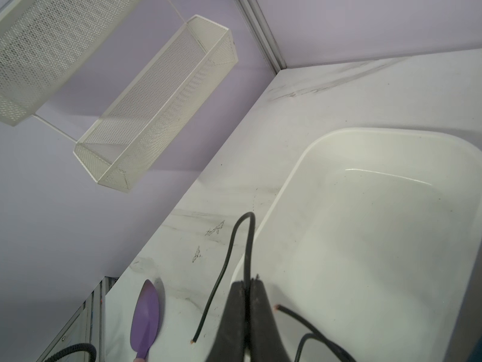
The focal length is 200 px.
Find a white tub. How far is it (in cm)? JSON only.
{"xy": [370, 231], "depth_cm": 22.7}
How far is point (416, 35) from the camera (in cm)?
33.5
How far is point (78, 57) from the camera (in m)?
0.286
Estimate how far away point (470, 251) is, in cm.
13.0
